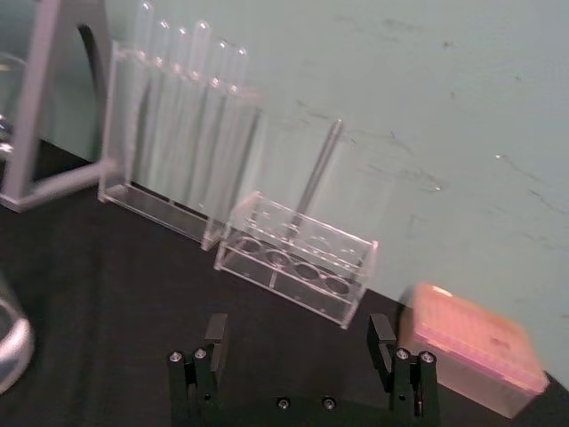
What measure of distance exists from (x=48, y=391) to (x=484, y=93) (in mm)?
428

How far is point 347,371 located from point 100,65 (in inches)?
16.55

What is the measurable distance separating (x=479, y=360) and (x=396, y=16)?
0.33 m

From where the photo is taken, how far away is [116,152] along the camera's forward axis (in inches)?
16.54

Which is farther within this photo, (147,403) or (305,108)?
(305,108)

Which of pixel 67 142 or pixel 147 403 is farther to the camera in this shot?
pixel 67 142

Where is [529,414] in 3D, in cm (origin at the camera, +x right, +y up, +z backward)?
(24.3, -19.7, -34.2)

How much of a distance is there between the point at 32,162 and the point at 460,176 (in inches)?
17.63

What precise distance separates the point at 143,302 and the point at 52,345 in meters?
0.08

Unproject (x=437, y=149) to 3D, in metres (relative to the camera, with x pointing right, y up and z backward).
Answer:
(0.161, 0.067, -0.360)

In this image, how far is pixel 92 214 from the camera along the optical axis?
1.314 ft

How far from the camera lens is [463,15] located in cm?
31.5

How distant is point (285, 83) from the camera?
387mm

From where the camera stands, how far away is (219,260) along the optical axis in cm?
37.9

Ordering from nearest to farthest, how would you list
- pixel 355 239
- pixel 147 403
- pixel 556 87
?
pixel 147 403 < pixel 556 87 < pixel 355 239

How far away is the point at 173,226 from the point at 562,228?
42.0cm

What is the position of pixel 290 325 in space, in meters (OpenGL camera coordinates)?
(0.008, -0.110, -0.347)

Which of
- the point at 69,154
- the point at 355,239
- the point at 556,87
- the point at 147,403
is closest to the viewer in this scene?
the point at 147,403

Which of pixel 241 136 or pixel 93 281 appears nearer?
pixel 93 281

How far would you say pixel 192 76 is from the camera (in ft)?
1.18

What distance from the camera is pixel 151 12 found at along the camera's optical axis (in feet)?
1.16

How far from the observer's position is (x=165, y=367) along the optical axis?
26.8cm

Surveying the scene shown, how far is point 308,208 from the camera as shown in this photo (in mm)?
431
